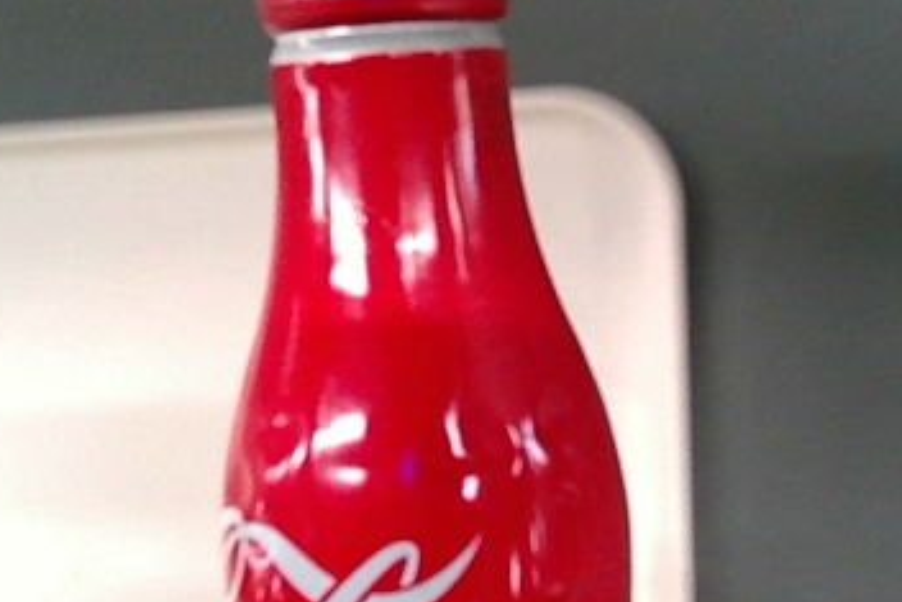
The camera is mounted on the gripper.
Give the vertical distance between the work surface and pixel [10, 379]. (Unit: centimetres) 0.0
